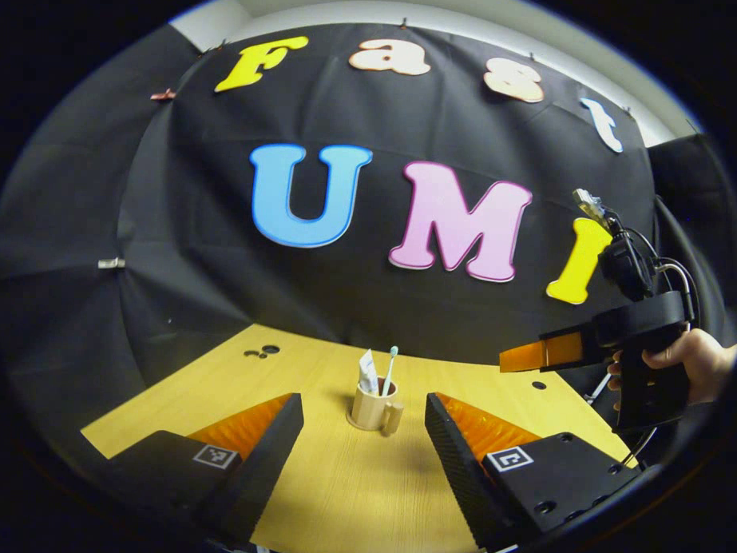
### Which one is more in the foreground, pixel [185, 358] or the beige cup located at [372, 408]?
Should be the beige cup located at [372, 408].

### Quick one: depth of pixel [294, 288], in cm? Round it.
Pixel [294, 288] sits about 73cm away.

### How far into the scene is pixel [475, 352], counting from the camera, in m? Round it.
About 0.72m.

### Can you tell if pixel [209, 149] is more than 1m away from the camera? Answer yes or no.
No

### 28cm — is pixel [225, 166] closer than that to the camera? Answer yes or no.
No

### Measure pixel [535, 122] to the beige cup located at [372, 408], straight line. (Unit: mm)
943mm

